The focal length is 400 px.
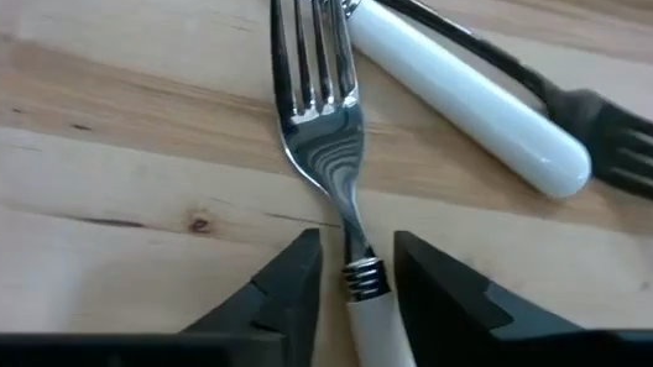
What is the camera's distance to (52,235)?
0.088 m

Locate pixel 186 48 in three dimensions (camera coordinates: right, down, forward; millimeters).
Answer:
(-32, -31, 91)

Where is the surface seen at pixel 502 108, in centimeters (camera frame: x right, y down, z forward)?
(4.0, -1.7, 9.1)

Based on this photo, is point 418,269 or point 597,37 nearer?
point 418,269

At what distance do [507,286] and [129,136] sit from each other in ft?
0.311

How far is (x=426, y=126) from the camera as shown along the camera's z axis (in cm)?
9.6

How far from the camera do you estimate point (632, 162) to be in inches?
3.91

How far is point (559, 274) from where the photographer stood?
0.096 meters

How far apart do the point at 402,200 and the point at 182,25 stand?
0.065 metres

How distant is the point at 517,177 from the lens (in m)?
0.097

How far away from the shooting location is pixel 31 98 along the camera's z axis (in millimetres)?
90

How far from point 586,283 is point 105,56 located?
0.126 metres

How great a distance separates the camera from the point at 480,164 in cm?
9.6

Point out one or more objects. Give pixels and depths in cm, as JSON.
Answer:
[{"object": "white handle", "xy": [371, 325], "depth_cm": 8.7}, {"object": "white-handled fork", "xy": [325, 141], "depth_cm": 9.2}]

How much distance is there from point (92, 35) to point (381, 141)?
72mm

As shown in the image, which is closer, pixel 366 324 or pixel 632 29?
pixel 366 324

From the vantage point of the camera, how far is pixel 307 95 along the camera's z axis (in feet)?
0.304
